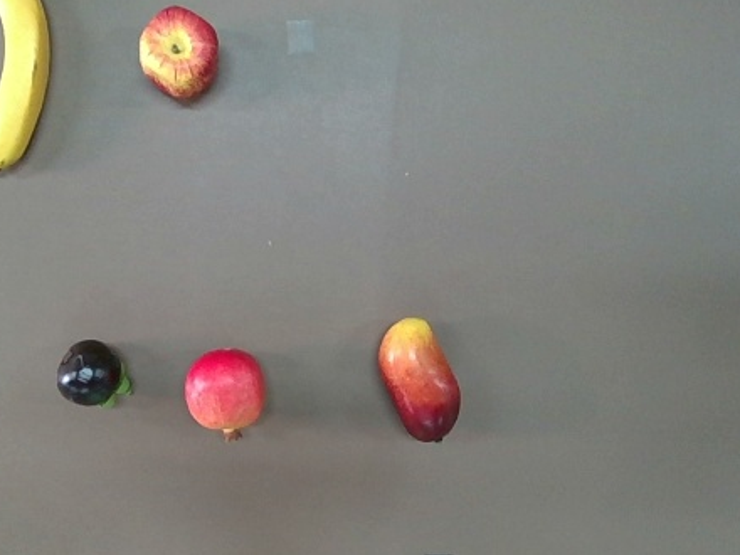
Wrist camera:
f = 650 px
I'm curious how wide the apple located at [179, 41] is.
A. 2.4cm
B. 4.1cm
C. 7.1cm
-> C.
